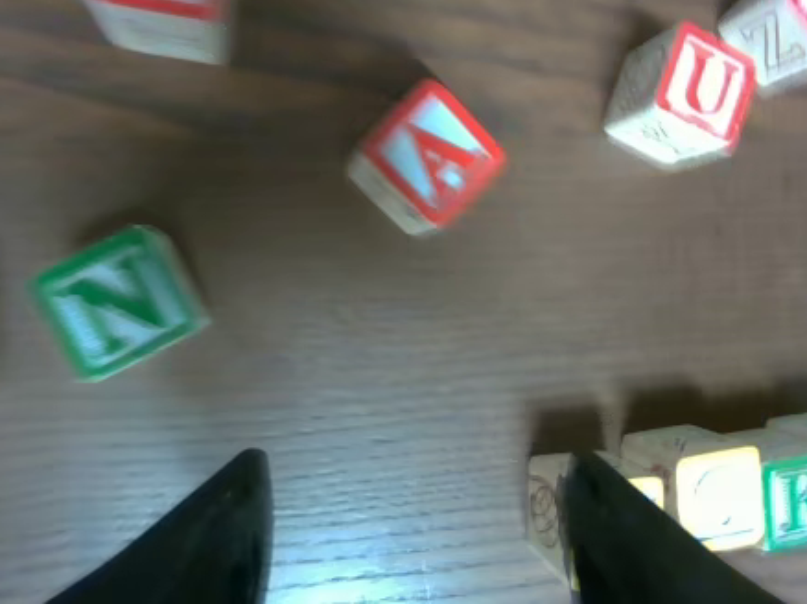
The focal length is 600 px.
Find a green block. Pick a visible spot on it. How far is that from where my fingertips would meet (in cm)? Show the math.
Where the fingertips would meet: pixel (405, 485), depth ≈ 9.5 cm
Green block: pixel (118, 301), depth ≈ 14.1 cm
Forward = object depth - fingertip depth = 14.1 - 9.5 = 4.6 cm
Right of the fingertips ≈ -6.8 cm
Down from the fingertips ≈ -2.7 cm
Distance = √(forward² + right² + down²) = √(4.6² + (-6.8)² + (-2.7)²) = 8.6 cm
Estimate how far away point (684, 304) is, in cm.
21.4
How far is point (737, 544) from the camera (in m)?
0.182
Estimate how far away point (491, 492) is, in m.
0.194
